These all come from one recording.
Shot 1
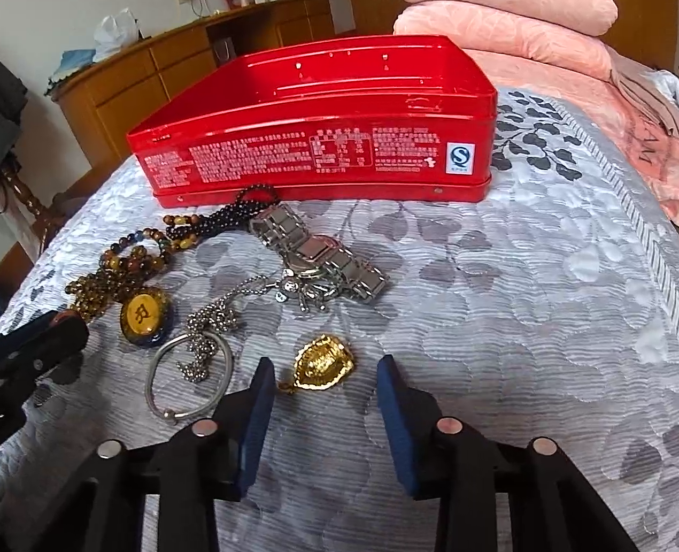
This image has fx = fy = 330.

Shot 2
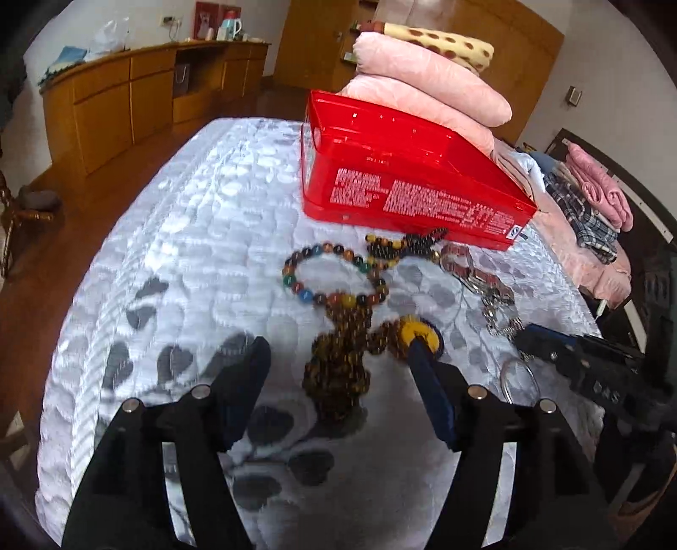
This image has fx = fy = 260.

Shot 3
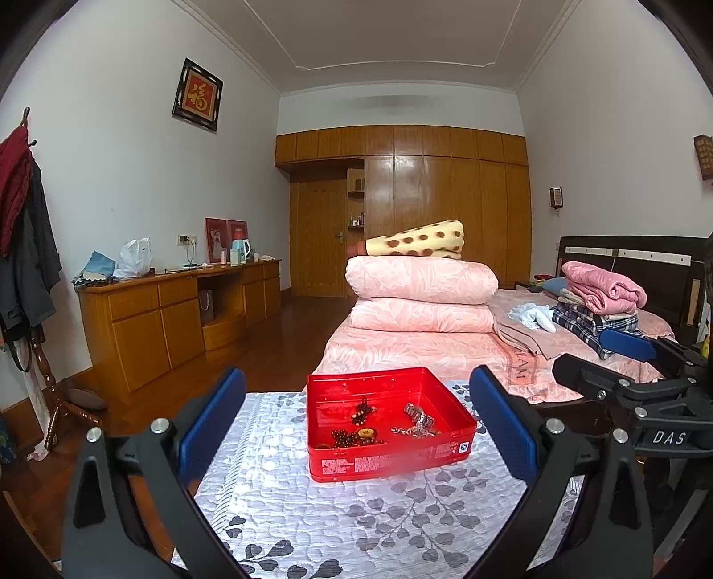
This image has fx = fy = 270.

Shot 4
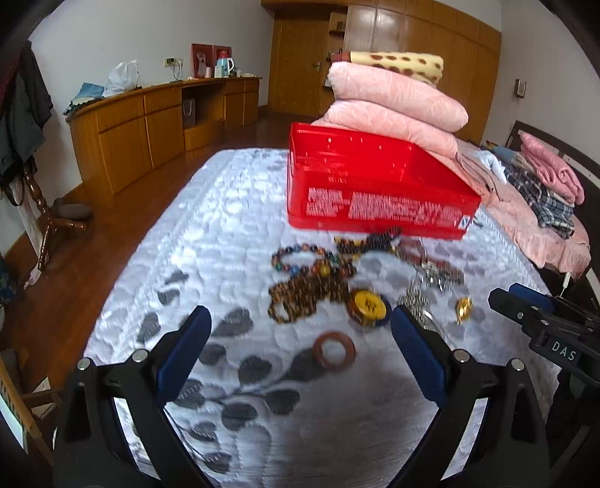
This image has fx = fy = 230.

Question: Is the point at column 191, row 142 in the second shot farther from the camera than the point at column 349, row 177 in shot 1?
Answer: yes

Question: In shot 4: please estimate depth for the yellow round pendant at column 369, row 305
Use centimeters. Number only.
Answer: 17.0

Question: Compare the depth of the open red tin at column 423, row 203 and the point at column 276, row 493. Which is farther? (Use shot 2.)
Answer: open red tin at column 423, row 203

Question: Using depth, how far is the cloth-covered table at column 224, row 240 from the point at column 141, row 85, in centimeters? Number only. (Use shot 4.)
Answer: 209.3

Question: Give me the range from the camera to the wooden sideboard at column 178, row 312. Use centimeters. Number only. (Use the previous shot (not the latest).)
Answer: 151.6

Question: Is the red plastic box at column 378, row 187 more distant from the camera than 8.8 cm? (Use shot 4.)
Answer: yes

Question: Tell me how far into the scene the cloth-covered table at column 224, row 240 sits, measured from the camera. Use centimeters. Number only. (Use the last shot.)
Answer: 22.1

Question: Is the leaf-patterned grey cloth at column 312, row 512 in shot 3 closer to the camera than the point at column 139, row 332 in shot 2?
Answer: no

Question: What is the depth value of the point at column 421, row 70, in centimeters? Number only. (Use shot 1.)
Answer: 31.3

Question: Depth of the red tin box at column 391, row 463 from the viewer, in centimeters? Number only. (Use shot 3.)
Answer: 32.5

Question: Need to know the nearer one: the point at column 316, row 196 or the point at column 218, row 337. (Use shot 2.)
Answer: point at column 218, row 337

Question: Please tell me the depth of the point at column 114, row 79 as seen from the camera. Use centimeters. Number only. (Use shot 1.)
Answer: 103.1

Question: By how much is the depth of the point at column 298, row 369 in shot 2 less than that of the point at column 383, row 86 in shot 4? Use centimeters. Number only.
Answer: 62.4

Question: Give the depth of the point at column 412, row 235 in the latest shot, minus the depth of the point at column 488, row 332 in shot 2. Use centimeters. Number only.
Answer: 8.2

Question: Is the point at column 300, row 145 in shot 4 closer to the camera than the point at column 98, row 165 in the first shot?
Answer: yes

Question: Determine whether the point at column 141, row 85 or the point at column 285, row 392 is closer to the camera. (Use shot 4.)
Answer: point at column 285, row 392

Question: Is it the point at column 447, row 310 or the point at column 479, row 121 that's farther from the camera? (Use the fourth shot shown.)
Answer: point at column 479, row 121

